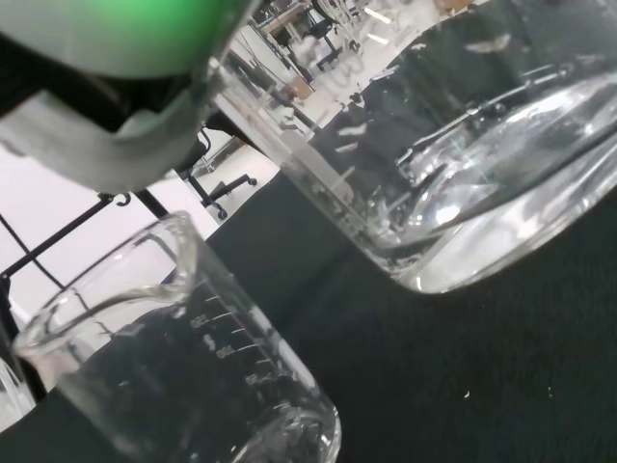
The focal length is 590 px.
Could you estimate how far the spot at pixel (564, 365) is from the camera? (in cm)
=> 18.4 cm
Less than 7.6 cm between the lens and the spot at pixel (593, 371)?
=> No
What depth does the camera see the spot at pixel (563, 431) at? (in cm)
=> 16.5 cm
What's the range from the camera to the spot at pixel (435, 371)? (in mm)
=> 216 mm
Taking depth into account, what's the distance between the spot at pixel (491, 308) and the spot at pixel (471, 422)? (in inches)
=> 2.2 in
